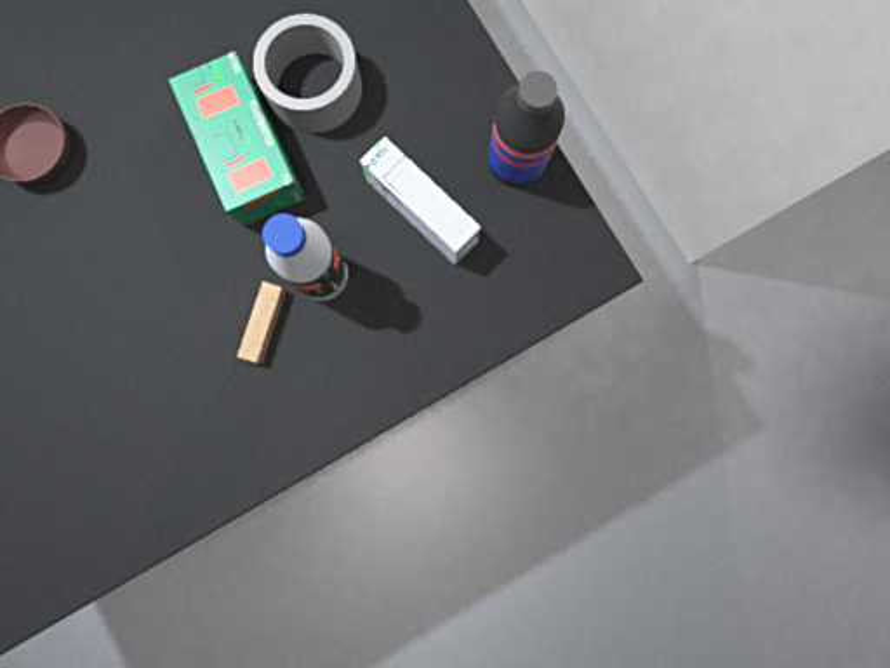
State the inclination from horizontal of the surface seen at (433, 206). Around 0 deg
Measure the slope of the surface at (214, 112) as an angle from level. Around 0 deg
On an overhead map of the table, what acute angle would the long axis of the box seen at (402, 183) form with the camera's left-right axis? Around 44 deg
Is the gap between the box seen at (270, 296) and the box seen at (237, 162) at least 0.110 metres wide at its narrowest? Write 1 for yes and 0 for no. 0
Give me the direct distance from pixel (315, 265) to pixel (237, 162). Around 0.154 metres
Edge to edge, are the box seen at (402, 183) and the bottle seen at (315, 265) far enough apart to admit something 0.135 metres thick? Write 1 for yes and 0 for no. 0
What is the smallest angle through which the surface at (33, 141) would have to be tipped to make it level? Around 0 deg
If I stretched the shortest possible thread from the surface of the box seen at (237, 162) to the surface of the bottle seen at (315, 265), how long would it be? Around 0.053 metres
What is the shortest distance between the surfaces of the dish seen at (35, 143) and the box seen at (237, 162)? Around 0.118 metres
